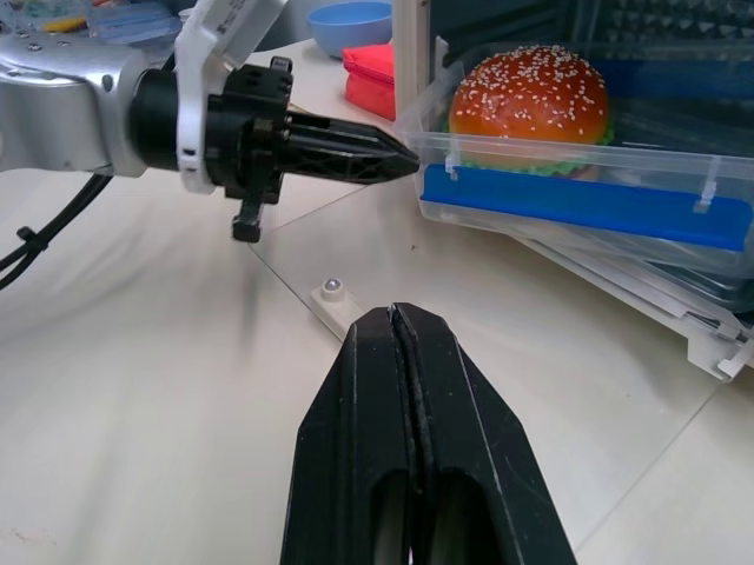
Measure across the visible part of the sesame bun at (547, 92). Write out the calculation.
True size ≈ 8.4 cm
Endpoints: (458, 87), (607, 97)
Size in the image = sqrt((607 - 458)^2 + (97 - 87)^2) = 149 px
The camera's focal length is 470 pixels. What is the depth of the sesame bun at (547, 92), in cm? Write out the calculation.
Distance = focal length * true size / size in the image = 470 * 8.4 / 149 = 26.5 cm
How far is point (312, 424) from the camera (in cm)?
6.6
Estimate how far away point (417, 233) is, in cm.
34.1
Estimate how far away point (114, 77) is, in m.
0.200
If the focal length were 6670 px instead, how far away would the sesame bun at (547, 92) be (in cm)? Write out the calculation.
Distance = focal length * true size / size in the image = 6670 * 8.4 / 149 = 376.0 cm
